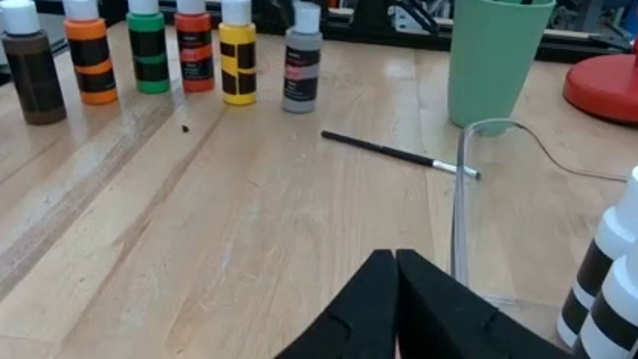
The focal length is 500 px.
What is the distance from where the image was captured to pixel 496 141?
1.515 ft

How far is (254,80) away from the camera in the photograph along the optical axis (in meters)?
0.495

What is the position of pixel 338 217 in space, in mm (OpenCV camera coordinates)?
(14, 27, 351)

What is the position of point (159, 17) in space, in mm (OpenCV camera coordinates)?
(-151, -154, 481)

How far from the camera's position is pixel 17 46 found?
1.333ft

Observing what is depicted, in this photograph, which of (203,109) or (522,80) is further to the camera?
(203,109)

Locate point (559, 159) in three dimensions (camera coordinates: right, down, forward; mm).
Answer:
(218, -18, 438)

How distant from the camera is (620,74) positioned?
53.5 cm

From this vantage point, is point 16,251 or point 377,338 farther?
point 16,251

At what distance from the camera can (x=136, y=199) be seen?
0.359 meters

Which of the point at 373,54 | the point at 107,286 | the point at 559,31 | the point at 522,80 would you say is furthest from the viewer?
the point at 559,31

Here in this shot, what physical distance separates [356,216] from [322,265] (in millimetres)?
58

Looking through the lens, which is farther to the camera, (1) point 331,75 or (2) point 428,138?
(1) point 331,75

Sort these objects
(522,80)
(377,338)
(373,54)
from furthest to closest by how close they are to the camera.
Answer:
(373,54)
(522,80)
(377,338)

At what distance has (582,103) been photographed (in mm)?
526

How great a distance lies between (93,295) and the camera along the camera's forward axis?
28.0 centimetres

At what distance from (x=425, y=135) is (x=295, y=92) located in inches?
5.11

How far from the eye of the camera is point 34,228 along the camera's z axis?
1.071ft

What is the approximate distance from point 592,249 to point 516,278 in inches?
3.19

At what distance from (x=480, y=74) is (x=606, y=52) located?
0.335 meters

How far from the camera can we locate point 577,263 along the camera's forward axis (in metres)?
0.318

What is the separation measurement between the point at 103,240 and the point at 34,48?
0.637 ft

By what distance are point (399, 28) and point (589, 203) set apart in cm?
40.5
